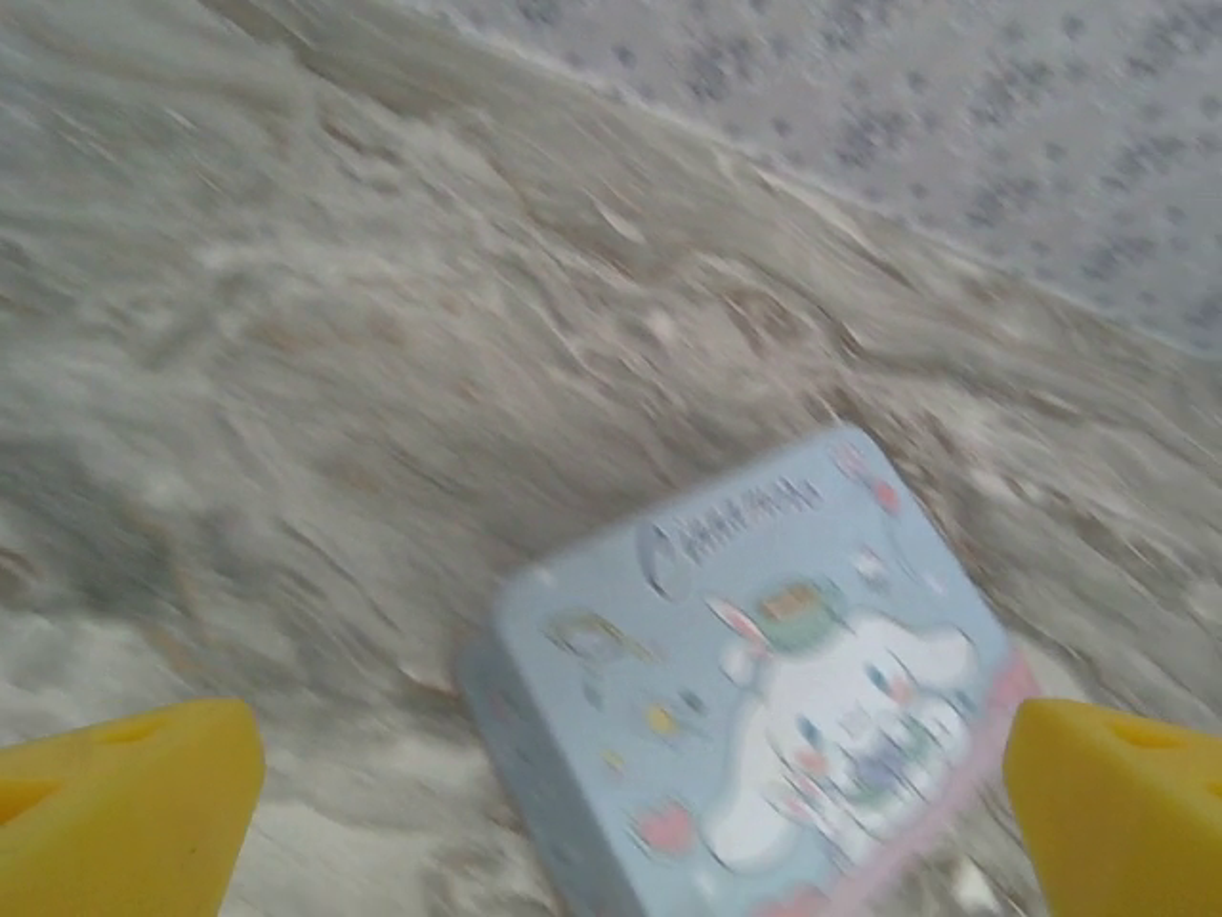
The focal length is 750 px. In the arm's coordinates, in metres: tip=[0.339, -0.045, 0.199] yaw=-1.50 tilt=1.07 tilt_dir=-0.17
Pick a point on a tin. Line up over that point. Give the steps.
Tin: pixel (764, 688)
Where the gripper would land: (409, 860)
Error right in the picture ≈ 0.089 m
Error up in the picture ≈ 0.045 m
Picture right, in the arm's axes = (cos(yaw), sin(yaw)) = (cos(-1.50), sin(-1.50)) = (0.071, -0.997)
Picture up, in the arm's axes = (-sin(yaw), cos(yaw)) = (0.997, 0.071)
Move = error right × picture right + error up × picture up = 0.089 × (0.071, -0.997) + 0.045 × (0.997, 0.071) = (0.051, -0.086) m
Goal = tip + move = (0.339, -0.045) + (0.051, -0.086) = (0.390, -0.131) m
Length of the move = √(0.051² + (-0.086)²) = 0.100 m
Already lined up (within 0.02 m)? 0.100 ≥ 0.02, so no
